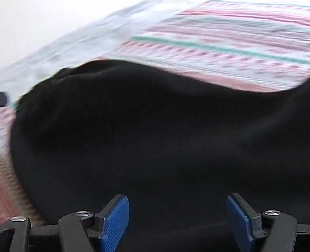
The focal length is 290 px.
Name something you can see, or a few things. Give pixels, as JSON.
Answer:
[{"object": "black pants", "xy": [197, 140]}]

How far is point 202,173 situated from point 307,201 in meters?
0.078

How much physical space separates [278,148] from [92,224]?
6.21 inches

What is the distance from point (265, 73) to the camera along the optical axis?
370 millimetres

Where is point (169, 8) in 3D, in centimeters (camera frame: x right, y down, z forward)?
(3.5, -33.0, 78.5)

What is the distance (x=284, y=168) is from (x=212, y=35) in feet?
1.275

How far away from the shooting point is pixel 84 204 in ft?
0.705

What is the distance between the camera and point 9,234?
0.081 meters

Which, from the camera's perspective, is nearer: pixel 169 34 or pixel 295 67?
pixel 295 67

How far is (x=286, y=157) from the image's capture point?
0.198m

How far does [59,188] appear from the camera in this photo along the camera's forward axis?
0.768ft

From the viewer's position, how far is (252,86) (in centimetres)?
34.8

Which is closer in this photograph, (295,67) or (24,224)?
(24,224)

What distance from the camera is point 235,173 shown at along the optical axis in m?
0.203

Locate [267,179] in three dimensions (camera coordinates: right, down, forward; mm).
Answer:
(78, 37, 191)

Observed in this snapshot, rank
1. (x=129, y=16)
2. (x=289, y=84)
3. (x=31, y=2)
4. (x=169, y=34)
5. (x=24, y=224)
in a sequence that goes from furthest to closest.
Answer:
1. (x=31, y=2)
2. (x=129, y=16)
3. (x=169, y=34)
4. (x=289, y=84)
5. (x=24, y=224)

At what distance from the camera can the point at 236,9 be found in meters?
0.642

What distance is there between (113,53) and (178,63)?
0.180 metres
